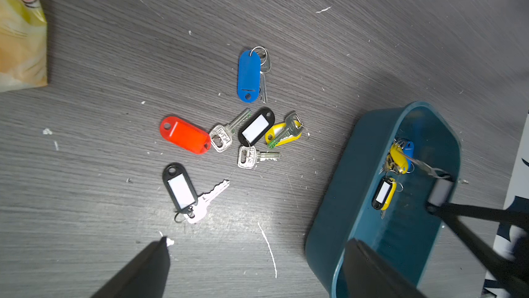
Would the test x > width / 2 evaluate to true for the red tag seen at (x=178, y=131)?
No.

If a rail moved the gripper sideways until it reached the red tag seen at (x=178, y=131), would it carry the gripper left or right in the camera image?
Left.

